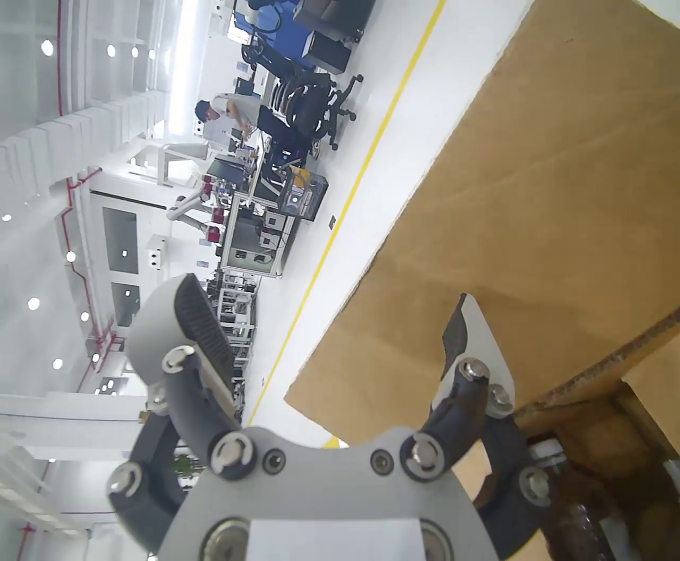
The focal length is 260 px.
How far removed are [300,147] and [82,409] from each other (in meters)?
6.964

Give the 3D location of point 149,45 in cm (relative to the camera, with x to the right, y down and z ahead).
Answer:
(-399.5, -518.7, 502.9)

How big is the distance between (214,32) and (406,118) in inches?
221.69

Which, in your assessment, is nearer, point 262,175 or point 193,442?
point 193,442

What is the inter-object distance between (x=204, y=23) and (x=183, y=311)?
24.309 feet

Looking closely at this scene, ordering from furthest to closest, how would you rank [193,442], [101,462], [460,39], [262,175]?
[101,462], [262,175], [460,39], [193,442]

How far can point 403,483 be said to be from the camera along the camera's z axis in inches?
2.17

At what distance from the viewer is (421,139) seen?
1.437m

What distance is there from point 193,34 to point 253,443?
7.534m

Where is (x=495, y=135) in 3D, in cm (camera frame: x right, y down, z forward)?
(7.2, -6.6, 10.8)

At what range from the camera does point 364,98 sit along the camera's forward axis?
2.215 m

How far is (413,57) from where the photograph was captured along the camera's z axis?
1.634m

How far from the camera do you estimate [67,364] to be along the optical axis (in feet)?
20.289

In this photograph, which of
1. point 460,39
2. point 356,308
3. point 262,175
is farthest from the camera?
point 262,175

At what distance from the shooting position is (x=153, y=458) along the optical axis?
0.067 meters

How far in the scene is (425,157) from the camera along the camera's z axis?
138.9cm

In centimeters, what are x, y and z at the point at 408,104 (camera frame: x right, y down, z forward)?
(49.3, -116.2, 160.5)

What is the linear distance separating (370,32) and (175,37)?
16.899 ft

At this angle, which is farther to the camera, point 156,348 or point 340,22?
point 340,22

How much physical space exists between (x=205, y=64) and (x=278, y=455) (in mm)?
7104

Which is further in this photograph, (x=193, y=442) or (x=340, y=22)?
(x=340, y=22)

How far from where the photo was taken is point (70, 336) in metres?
6.224

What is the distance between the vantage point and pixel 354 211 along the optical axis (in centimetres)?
204.9
